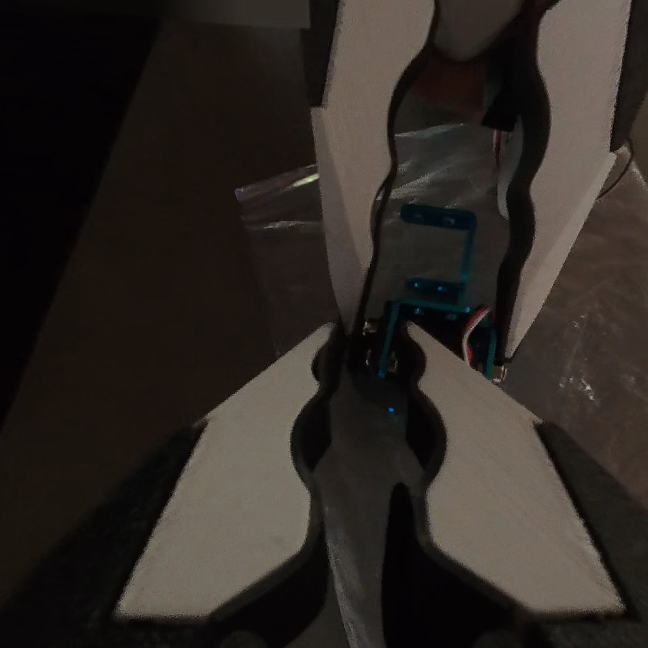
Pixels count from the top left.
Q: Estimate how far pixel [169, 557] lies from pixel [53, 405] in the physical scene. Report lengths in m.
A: around 0.180 m
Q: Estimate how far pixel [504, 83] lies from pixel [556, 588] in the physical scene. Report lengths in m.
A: around 0.153 m
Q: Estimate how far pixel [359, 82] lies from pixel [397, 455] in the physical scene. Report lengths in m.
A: around 0.127 m
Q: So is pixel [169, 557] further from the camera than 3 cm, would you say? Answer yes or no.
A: yes
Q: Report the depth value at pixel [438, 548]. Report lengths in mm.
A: around 67 mm
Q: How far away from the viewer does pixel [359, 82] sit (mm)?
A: around 138 mm
